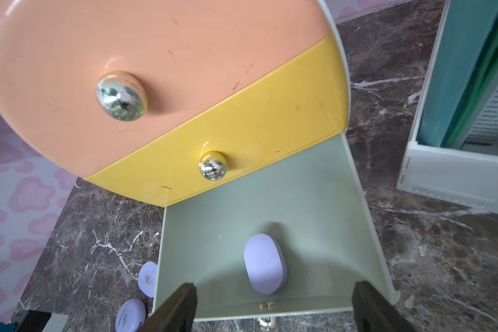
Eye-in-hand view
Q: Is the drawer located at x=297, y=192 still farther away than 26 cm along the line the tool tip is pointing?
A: No
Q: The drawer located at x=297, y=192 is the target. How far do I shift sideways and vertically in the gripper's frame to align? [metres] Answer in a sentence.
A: To line the gripper up with the drawer located at x=297, y=192 in its own frame, it should move 0.031 m right and 0.037 m down.
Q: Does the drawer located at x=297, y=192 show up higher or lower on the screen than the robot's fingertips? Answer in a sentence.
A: In the picture, the drawer located at x=297, y=192 appears higher than the robot's fingertips.
